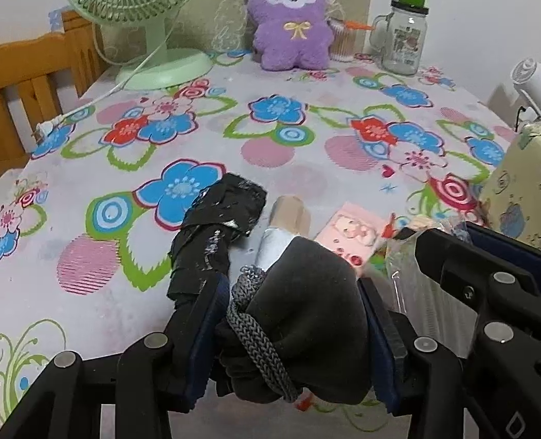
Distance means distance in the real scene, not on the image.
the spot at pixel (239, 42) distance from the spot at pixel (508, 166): 55.6 centimeters.
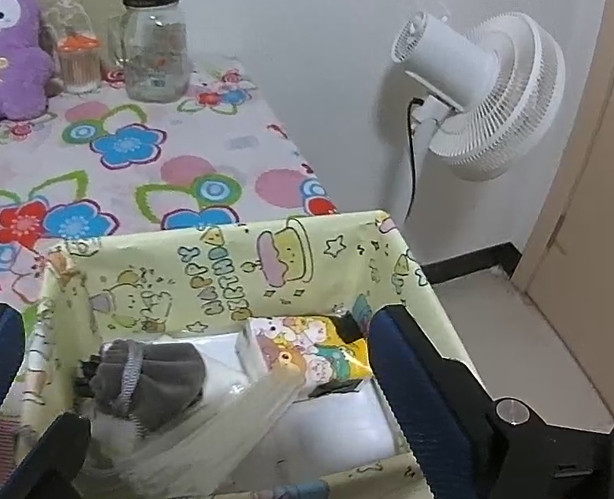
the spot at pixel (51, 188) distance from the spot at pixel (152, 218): 11.7 centimeters.
